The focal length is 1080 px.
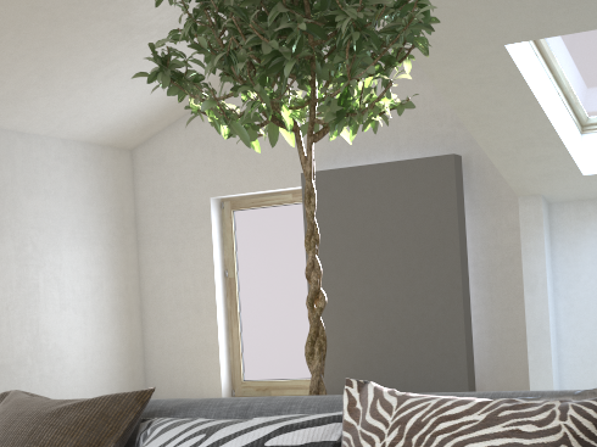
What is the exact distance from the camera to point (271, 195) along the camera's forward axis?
11.4m

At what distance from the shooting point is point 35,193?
35.1ft

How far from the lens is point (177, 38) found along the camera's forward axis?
3.09m

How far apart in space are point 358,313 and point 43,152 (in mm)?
3475

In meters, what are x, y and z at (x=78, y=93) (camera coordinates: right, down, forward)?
(-2.03, -1.20, 10.33)

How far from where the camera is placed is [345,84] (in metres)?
2.70

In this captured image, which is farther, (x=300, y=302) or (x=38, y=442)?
(x=300, y=302)

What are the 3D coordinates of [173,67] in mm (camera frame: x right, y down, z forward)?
(-319, -399, 2857)

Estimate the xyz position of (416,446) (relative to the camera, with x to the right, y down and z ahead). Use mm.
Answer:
(199, 378, 1804)

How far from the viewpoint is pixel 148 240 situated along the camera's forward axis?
468 inches

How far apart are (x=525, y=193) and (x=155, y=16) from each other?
3.51m

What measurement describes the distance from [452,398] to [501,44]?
526 cm

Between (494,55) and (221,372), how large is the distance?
5.54 metres

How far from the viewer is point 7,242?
10316 mm

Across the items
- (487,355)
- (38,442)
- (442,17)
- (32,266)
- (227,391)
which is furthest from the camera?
(227,391)

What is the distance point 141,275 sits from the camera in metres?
11.9

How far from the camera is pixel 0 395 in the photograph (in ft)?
9.14

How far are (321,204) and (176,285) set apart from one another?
83.7 inches

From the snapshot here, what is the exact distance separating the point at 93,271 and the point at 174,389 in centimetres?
154

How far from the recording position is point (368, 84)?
297cm

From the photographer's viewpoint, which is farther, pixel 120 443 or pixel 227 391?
pixel 227 391

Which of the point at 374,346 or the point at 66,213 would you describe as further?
the point at 66,213

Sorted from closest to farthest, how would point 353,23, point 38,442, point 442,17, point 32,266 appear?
point 38,442
point 353,23
point 442,17
point 32,266
